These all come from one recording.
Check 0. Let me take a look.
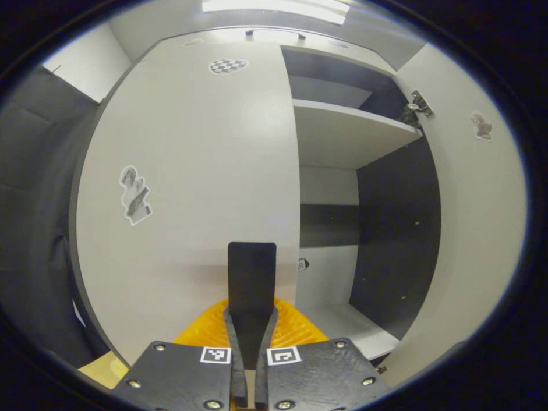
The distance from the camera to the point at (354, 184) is 471 mm.
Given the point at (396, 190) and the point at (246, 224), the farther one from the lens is the point at (396, 190).
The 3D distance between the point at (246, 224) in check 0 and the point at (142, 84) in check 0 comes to 259 mm.
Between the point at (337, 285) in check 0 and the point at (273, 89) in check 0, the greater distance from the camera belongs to the point at (337, 285) in check 0.
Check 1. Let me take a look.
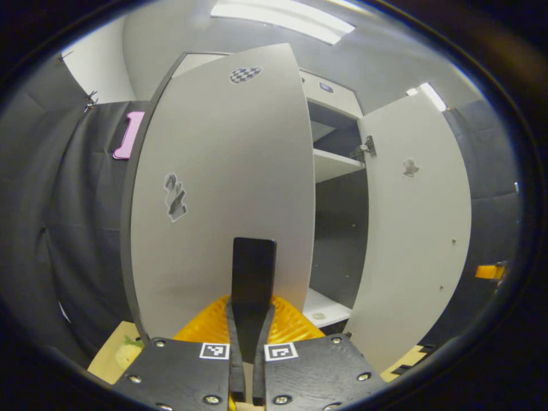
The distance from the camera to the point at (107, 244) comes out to 485 mm.
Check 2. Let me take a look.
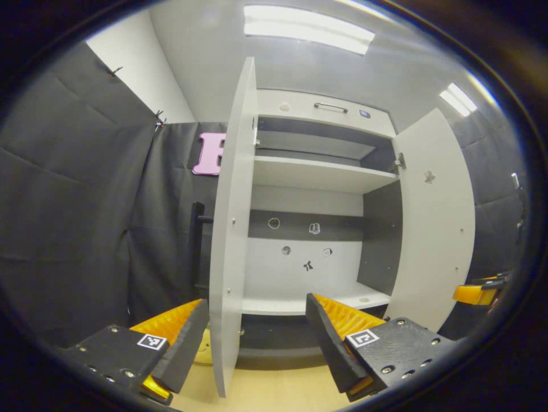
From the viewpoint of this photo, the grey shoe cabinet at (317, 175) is 528 mm away.
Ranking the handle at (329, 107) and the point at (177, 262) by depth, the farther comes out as the point at (177, 262).
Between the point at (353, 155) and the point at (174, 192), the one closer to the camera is the point at (353, 155).
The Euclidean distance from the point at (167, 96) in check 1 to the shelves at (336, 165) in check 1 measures 401 mm.
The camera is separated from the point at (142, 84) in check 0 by 152 mm.
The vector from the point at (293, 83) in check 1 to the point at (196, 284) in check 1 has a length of 268 mm.
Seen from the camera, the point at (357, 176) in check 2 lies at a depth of 524 mm.
